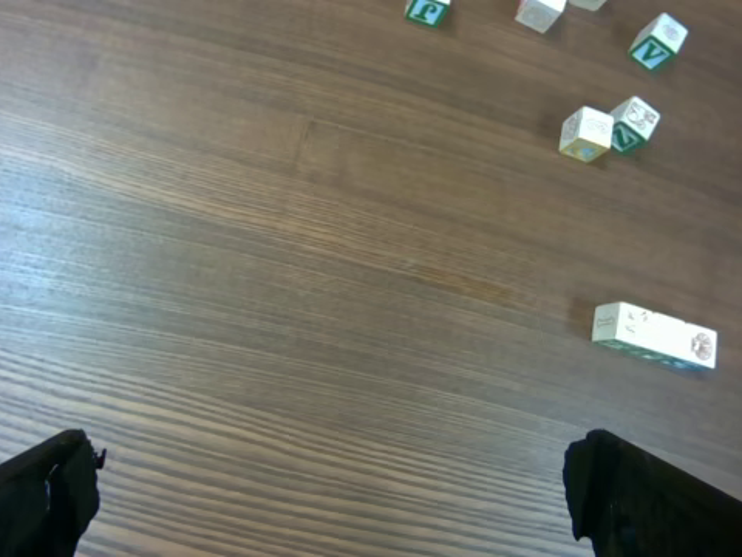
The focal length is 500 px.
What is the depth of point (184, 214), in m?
0.36
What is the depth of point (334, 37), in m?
0.41
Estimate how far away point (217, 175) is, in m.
0.37
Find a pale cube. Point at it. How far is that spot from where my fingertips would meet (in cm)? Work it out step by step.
Where the fingertips would meet: at (336, 457), depth ≈ 9.5 cm
Pale cube: at (636, 116), depth ≈ 42.1 cm
Ahead = object depth − fingertip depth = 42.1 − 9.5 = 32.6 cm
Right of the fingertips ≈ 25.1 cm
Down from the fingertips ≈ -17.2 cm
Total distance = √(ahead² + right² + down²) = √(32.6² + 25.1² + (-17.2)²) = 44.6 cm
